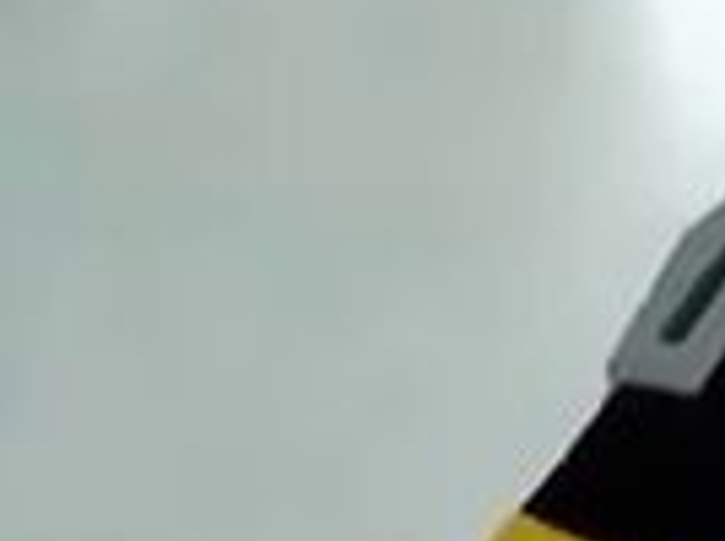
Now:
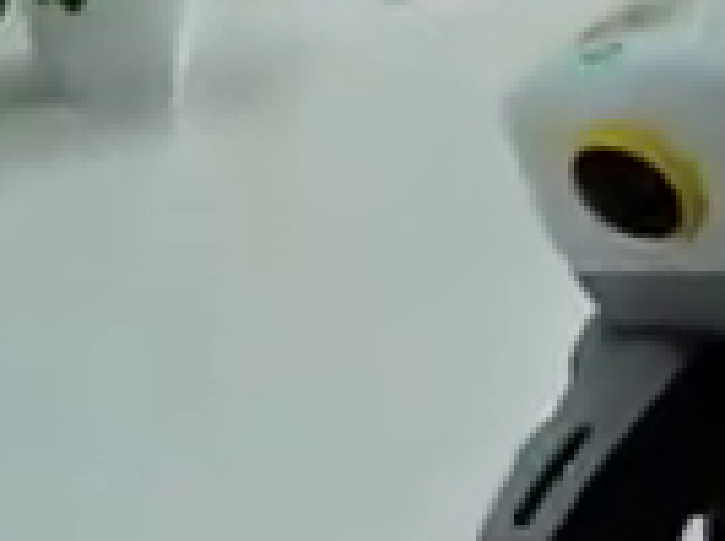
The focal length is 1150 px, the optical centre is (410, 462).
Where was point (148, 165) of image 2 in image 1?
[84, 1]
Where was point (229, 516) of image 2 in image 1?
[170, 465]
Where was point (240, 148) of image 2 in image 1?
out of view
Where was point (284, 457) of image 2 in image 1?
[250, 358]
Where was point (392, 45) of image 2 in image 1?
out of view
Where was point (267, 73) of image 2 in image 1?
out of view
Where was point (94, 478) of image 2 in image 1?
out of view
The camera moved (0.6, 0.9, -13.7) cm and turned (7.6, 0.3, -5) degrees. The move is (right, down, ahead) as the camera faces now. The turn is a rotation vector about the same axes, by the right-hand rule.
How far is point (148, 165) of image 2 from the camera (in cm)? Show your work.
Same point in image 1: (84, 1)
Lens distortion: too large to triangulate
Estimated depth ≈ 68.4 cm
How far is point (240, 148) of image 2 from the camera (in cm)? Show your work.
Same point in image 1: out of view, so can't triangulate
Estimated depth ≈ 71.4 cm
